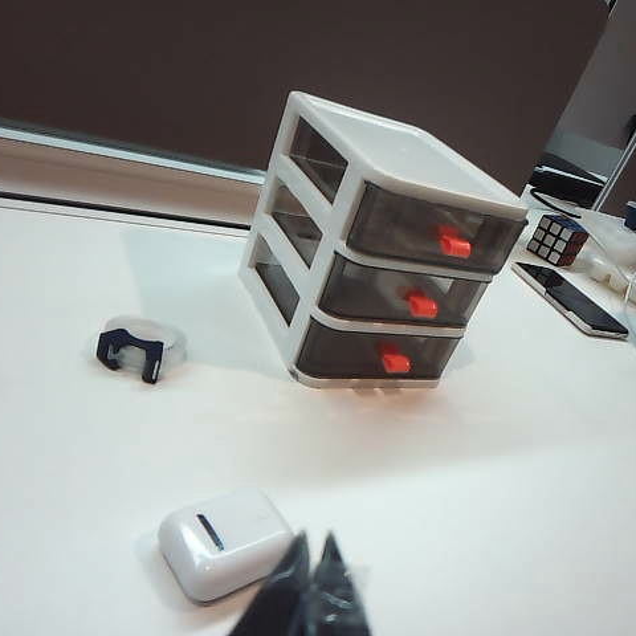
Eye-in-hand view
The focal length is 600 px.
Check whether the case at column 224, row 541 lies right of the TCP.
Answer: No.
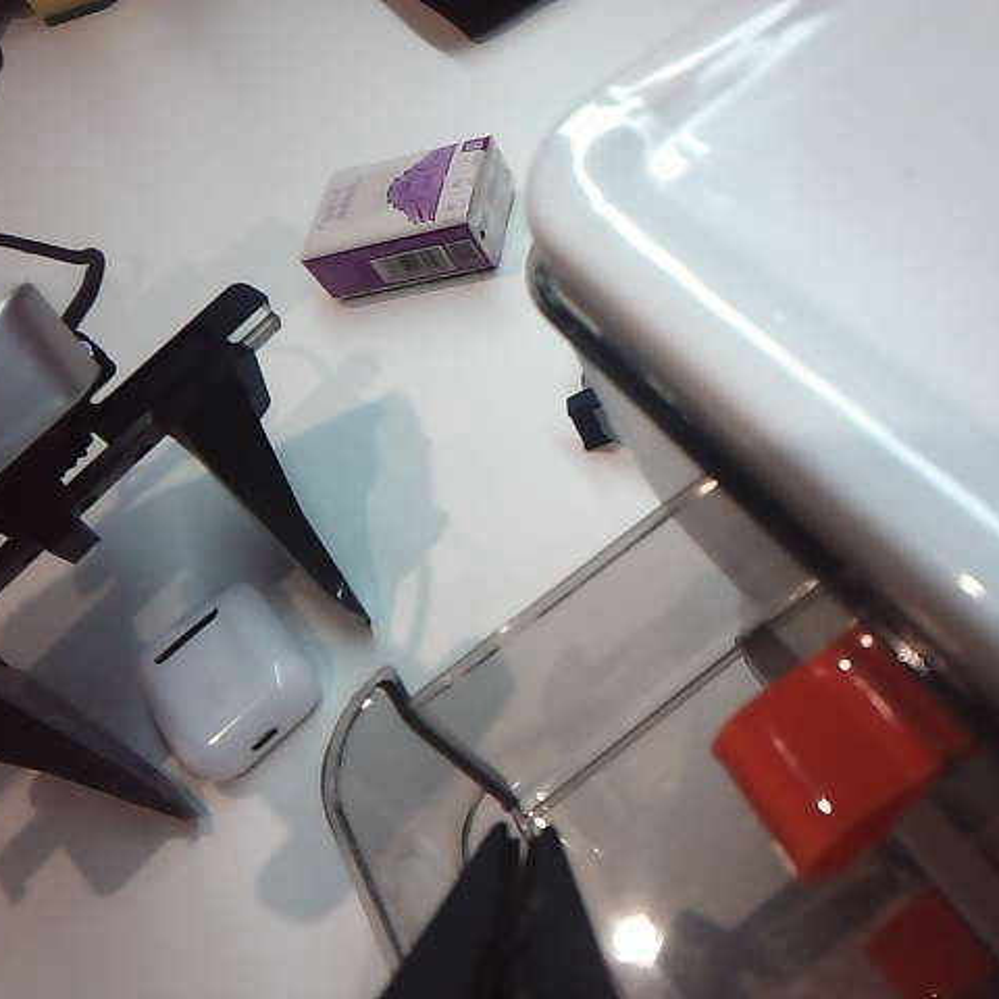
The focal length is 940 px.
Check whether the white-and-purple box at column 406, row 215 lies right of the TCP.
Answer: No.
